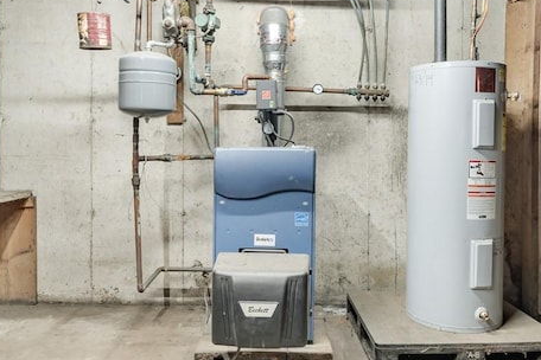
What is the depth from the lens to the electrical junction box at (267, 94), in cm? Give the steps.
Opposite edges: (267, 79), (267, 110)
True span parallel to the image plane ≈ 15.4 cm
Span in pixels = 110 − 79 = 31 px
Focal length ≈ 450 px
Distance = focal length × true span ÷ span in pixels = 450 × 15.4 ÷ 31 = 223.5 cm
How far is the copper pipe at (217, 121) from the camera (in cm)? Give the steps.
Opposite edges: (216, 95), (216, 148)
True span parallel to the image plane ≈ 31.0 cm
Span in pixels = 148 − 95 = 53 px
Distance = focal length × true span ÷ span in pixels = 450 × 31.0 ÷ 53 = 263.2 cm
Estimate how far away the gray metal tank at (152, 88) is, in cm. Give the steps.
Opposite edges: (148, 50), (148, 117)
True span parallel to the image plane ≈ 29.8 cm
Span in pixels = 117 − 50 = 67 px
Distance = focal length × true span ÷ span in pixels = 450 × 29.8 ÷ 67 = 200.1 cm
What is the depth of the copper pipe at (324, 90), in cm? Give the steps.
Opposite edges: (284, 89), (356, 90)
True span parallel to the image plane ≈ 41.3 cm
Span in pixels = √((356 − 284)² + (90 − 89)²) = 72 px
Distance = focal length × true span ÷ span in pixels = 450 × 41.3 ÷ 72 = 258.1 cm
